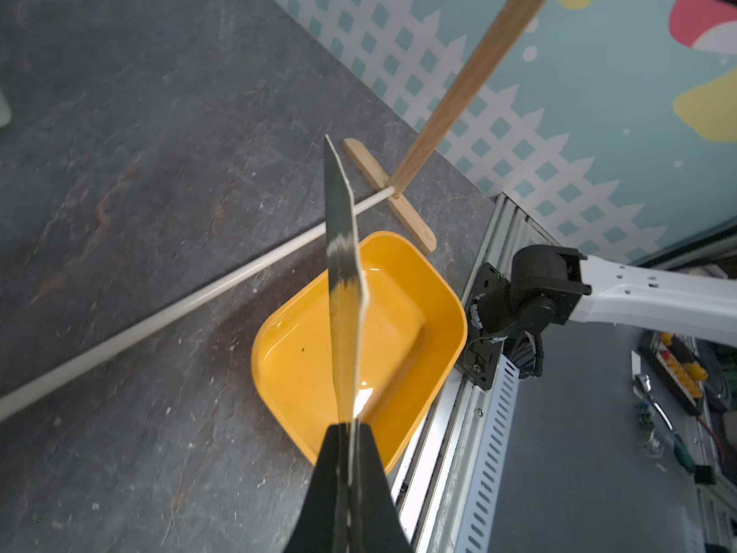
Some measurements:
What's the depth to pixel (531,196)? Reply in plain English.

Seen from the camera, pixel (531,196) lies at a depth of 65.8 cm.

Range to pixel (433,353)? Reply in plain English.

Pixel (433,353) has a depth from the camera of 38.1 cm.

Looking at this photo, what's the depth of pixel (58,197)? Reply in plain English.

Pixel (58,197) has a depth from the camera of 28.2 cm.

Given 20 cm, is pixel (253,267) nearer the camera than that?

Nope.

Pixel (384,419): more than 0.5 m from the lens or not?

Nope.

